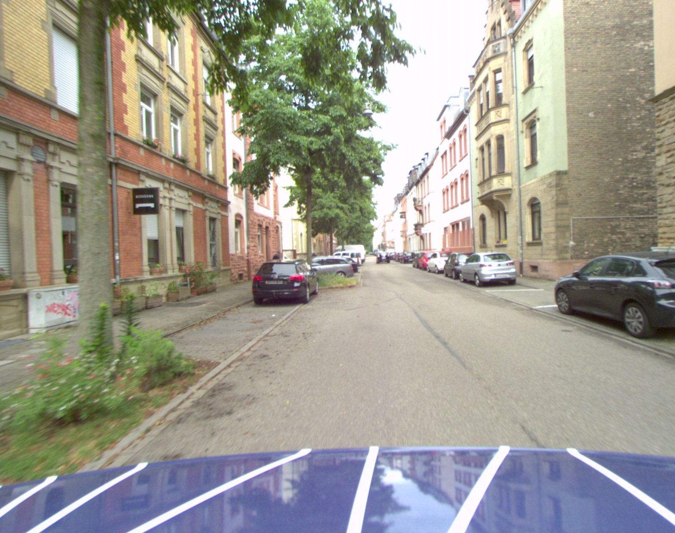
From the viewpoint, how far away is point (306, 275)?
13583 millimetres

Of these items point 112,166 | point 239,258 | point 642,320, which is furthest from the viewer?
point 239,258

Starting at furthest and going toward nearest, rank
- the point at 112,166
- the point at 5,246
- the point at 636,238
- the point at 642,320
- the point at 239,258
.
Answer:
the point at 239,258
the point at 636,238
the point at 112,166
the point at 5,246
the point at 642,320

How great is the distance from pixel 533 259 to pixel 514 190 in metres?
3.76

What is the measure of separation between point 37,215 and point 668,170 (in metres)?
15.1

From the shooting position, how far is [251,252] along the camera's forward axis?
23.8 m

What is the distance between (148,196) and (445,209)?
30482mm

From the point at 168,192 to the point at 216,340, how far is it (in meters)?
8.08

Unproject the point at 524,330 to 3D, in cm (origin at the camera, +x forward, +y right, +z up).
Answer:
(795, 405, -136)

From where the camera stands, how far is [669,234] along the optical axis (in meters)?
9.15

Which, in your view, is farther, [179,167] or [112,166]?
[179,167]

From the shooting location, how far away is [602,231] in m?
14.8

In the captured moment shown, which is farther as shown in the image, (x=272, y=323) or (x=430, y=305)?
(x=430, y=305)

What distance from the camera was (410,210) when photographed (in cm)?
6423

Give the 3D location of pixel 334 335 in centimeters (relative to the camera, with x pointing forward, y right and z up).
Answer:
(814, -2, -143)

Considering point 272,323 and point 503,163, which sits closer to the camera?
point 272,323

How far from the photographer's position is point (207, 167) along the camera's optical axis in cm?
1914

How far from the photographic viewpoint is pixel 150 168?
13184 mm

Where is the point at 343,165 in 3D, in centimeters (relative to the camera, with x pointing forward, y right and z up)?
(2001, 41, 527)

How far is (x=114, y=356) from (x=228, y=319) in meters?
5.87

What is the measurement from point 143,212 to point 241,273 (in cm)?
1039

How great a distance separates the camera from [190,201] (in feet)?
52.6

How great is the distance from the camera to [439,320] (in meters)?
9.31
